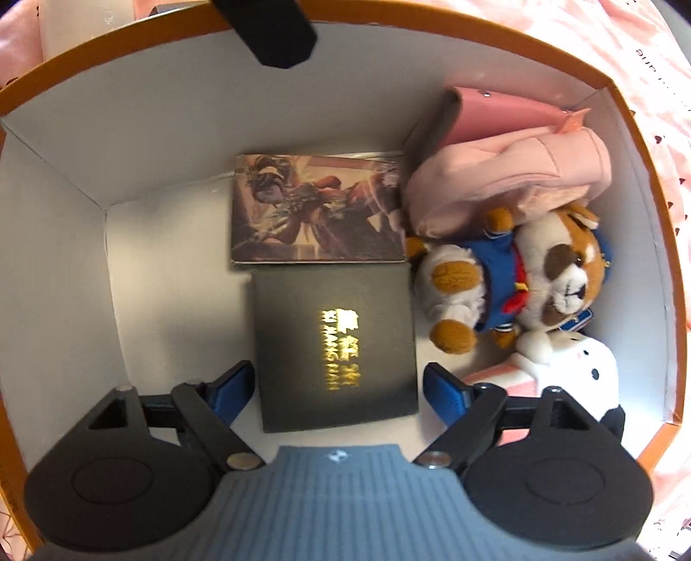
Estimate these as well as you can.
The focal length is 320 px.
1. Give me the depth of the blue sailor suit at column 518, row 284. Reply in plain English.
The camera sees the blue sailor suit at column 518, row 284 at a depth of 150 millimeters.
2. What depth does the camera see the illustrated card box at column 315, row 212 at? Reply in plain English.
From where the picture was taken, the illustrated card box at column 315, row 212 is about 160 millimeters away.
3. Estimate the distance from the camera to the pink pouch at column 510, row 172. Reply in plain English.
Measured from the camera, the pink pouch at column 510, row 172 is 126 millimeters away.
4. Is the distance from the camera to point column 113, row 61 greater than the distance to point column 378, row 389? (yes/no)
no
